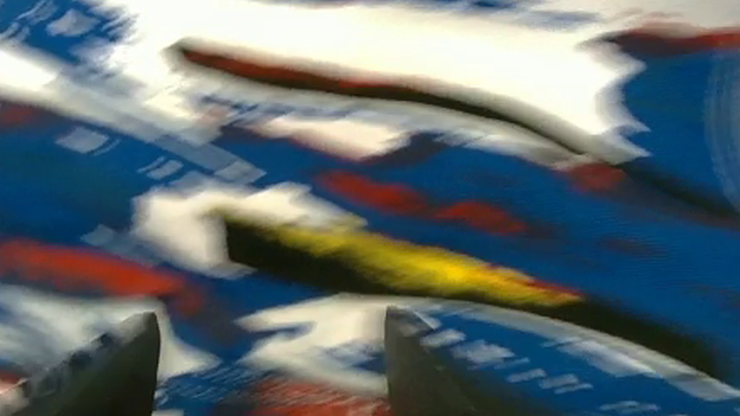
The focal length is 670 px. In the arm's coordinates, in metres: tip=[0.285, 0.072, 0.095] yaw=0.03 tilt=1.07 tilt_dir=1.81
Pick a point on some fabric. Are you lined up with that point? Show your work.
Fabric: pixel (270, 88)
Where the gripper would land if it went straight down: (347, 331)
Offset right in the image ≈ -0.026 m
Offset up in the image ≈ 0.082 m
Image right, in the arm's axes = (cos(yaw), sin(yaw)) = (cos(0.03), sin(0.03)) = (1.000, 0.030)
Image up, in the arm's axes = (-sin(yaw), cos(yaw)) = (-0.030, 1.000)
Move = offset right * image right + offset up * image up = -0.026 * (1.000, 0.030) + 0.082 * (-0.030, 1.000) = (-0.028, 0.081) m
New position = tip + move = (0.285, 0.072) + (-0.028, 0.081) = (0.257, 0.153) m
Length of the move = sqrt((-0.028)^2 + 0.081^2) = 0.086 m
Lined up (within 0.02 m)? 0.086 >= 0.02, so no
